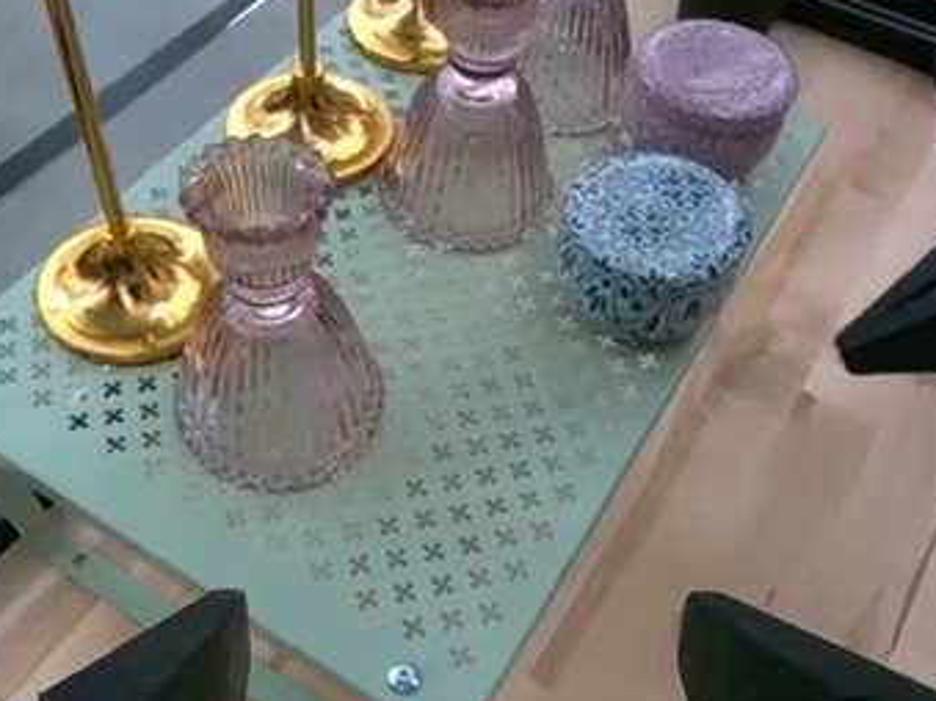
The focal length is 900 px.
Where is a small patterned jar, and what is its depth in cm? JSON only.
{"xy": [652, 227], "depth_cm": 29.0}
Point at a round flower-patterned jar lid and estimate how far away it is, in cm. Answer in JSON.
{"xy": [716, 73], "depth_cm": 33.1}
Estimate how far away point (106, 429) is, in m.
0.29
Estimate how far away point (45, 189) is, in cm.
170.7
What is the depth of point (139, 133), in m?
1.82
